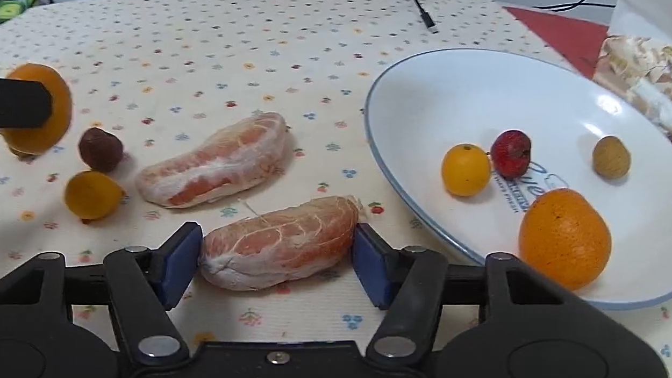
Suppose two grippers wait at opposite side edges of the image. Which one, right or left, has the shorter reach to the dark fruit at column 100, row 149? left
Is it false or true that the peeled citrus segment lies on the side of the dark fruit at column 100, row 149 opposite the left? true
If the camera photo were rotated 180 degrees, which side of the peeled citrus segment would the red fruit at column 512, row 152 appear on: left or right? left
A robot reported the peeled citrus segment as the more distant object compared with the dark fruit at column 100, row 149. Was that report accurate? no
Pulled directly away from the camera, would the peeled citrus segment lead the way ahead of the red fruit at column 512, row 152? no
